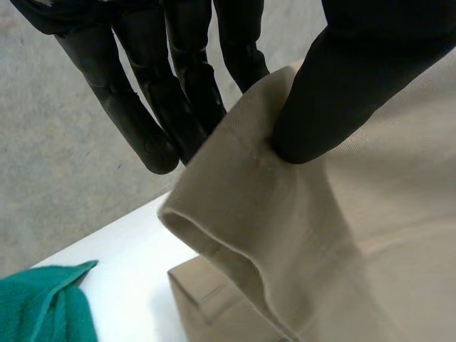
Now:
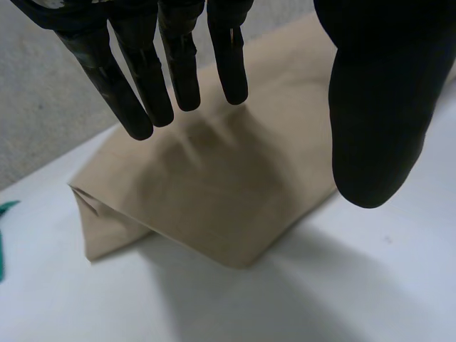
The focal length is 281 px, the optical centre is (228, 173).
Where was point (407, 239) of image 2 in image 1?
out of view
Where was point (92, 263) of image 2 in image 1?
out of view
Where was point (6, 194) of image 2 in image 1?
[80, 247]
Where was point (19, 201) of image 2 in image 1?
[99, 260]
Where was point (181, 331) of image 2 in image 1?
out of view
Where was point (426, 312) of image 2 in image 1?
out of view
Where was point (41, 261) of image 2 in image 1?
out of view
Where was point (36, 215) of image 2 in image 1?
[121, 284]
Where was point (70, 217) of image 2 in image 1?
[160, 296]
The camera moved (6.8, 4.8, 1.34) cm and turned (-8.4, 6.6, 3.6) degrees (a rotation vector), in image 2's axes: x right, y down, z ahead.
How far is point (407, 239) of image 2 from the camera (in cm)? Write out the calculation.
Match in image 1: out of view, so can't triangulate
Estimated depth ≈ 13.6 cm
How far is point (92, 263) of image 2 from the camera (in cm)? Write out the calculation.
Match in image 1: out of view, so can't triangulate
Estimated depth ≈ 21.5 cm
